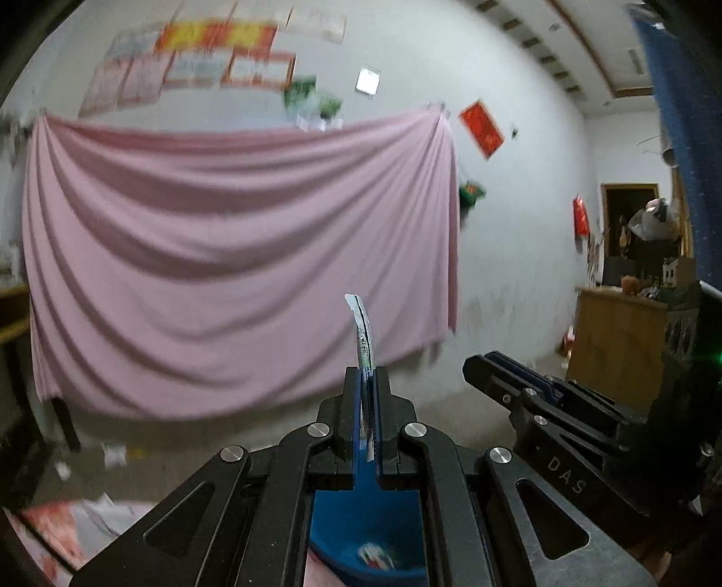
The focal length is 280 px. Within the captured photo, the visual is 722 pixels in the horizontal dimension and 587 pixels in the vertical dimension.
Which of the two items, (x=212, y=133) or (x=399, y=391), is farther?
(x=399, y=391)

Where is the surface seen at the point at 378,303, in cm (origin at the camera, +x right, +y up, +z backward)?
(6.2, 0.5, -106.0)

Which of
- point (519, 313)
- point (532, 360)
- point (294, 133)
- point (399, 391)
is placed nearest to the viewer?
point (294, 133)

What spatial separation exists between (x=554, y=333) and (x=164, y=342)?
268.4 cm

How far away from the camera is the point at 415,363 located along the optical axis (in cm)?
129.3

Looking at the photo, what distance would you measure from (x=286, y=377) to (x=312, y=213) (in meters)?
0.573

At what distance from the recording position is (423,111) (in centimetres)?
109.2

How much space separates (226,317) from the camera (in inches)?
32.55

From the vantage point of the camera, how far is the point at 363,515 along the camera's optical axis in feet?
1.325

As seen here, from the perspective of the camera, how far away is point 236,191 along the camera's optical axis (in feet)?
2.569

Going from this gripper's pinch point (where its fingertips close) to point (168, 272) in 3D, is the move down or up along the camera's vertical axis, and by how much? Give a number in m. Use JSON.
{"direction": "up", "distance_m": 0.136}

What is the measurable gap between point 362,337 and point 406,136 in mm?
1207

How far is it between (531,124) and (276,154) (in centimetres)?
204.9

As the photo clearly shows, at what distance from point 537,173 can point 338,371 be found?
6.555ft

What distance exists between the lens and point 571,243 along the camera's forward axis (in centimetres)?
203.5

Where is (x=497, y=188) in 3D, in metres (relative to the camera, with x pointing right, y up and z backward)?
(0.802, 0.689, -1.409)

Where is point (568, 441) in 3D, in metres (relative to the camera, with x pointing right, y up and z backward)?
(0.081, -0.054, -0.076)

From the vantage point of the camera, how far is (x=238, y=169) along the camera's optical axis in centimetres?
76.7

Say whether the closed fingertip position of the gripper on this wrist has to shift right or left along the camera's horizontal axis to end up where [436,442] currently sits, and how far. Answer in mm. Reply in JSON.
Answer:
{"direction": "right", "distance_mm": 22}

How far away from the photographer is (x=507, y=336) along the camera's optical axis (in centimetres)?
163.5

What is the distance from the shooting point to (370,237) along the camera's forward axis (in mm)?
1037

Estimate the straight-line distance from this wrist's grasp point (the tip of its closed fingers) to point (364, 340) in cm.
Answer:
1.8

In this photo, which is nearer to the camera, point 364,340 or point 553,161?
point 364,340

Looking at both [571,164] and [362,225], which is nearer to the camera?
[362,225]

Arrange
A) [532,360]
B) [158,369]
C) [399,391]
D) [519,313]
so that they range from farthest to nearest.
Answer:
[532,360]
[519,313]
[399,391]
[158,369]

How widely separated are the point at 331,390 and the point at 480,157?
1459mm

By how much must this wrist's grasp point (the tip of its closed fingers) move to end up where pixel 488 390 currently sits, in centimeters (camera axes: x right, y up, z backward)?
(6.9, -1.2, -0.4)
